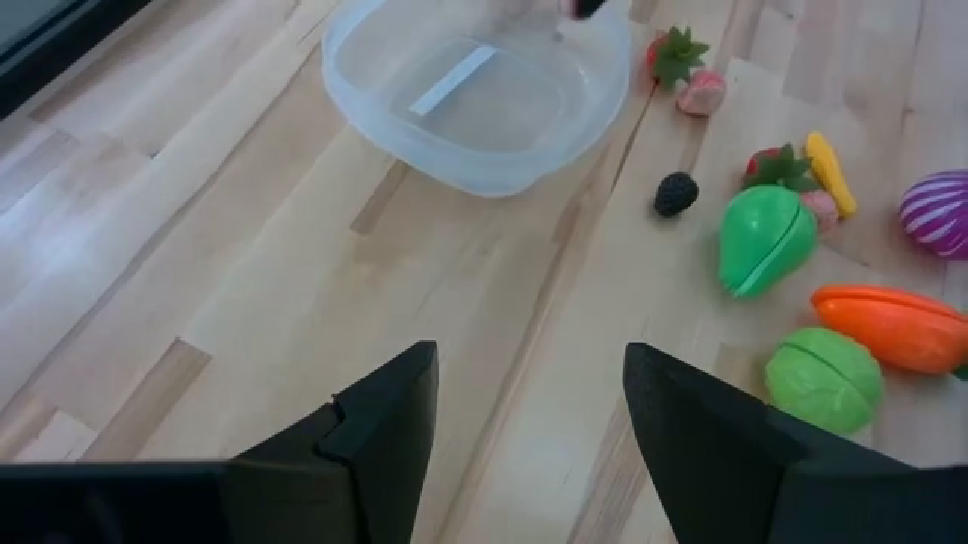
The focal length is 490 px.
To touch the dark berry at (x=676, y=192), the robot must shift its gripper 10.1 cm to the right, 0.4 cm up and 19.4 cm forward.
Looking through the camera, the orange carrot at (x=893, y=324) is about 24.9 cm away.
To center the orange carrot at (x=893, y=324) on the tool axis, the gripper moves 19.8 cm to the right and 5.3 cm down.
